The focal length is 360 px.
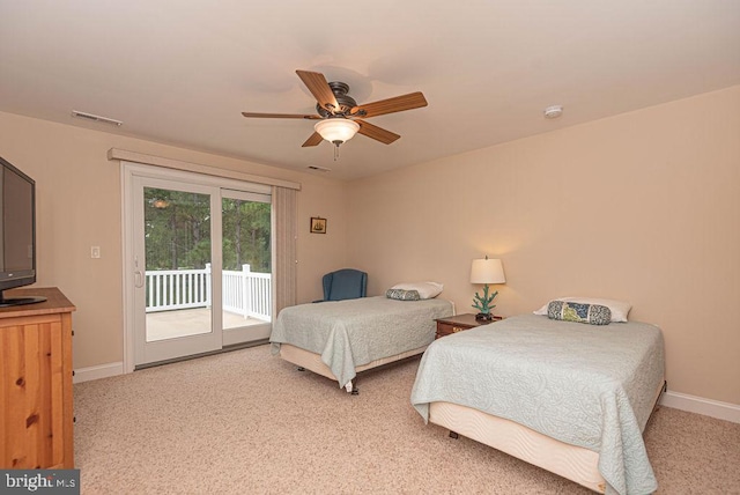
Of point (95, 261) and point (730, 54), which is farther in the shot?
point (95, 261)

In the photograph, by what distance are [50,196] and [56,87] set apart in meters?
1.16

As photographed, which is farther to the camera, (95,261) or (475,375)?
(95,261)

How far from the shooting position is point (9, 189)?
1938mm

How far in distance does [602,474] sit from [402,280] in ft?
11.3

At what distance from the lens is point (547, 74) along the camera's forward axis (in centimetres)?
242

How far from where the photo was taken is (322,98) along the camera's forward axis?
2.14 meters

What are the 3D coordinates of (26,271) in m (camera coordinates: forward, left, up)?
(2.20, 2.09, -0.14)

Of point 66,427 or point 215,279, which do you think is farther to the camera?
point 215,279

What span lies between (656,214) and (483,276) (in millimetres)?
1483

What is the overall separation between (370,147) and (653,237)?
274 cm

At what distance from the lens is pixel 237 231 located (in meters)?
4.63

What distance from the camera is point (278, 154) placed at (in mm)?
4332

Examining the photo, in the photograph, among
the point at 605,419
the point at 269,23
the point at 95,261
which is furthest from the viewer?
the point at 95,261

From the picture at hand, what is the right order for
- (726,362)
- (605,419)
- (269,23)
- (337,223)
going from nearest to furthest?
(605,419), (269,23), (726,362), (337,223)

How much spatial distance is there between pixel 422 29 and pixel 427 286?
2940mm

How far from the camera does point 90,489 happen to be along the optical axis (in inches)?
72.7

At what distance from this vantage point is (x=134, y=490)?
6.04 ft

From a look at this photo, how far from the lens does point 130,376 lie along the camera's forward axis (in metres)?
3.56

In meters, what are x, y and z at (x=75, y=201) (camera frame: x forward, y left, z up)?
(3.40, 2.77, 0.43)

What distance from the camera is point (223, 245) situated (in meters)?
4.46

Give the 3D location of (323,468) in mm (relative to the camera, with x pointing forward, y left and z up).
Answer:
(2031, 263, -1245)

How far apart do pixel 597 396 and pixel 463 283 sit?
260cm
